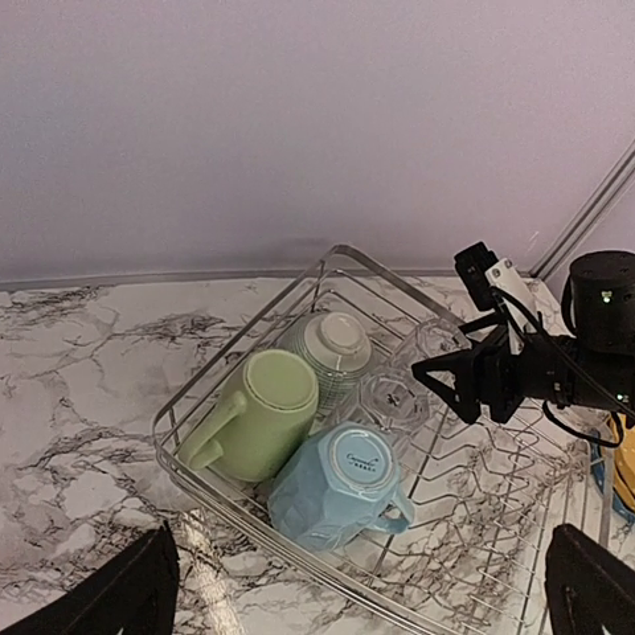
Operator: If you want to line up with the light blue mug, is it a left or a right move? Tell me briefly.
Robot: Should be left.
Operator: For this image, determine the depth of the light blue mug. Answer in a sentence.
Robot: It's 27.4 cm away.
